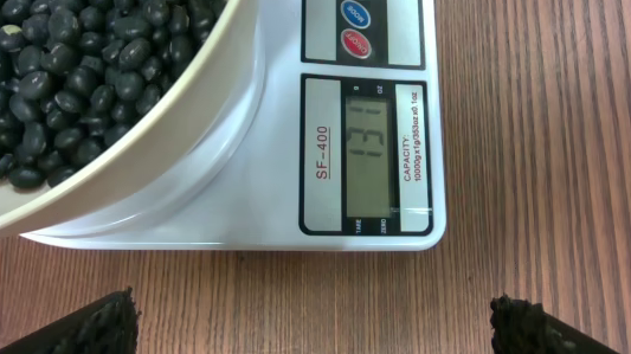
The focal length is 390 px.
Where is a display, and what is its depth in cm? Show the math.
Pixel: (366, 111)
Edge pixels: (367, 98), (368, 216)
Apparent span = √((368 - 367)² + (216 - 98)²) = 118 px
Physical span ≈ 5.1 cm
Distance = focal length · physical span / apparent span = 390 · 5.1 / 118 = 16.9 cm
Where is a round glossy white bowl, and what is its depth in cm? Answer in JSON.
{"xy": [140, 156], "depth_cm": 8.0}
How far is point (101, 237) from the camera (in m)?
0.147
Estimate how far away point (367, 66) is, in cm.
16.8
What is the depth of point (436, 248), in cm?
17.4
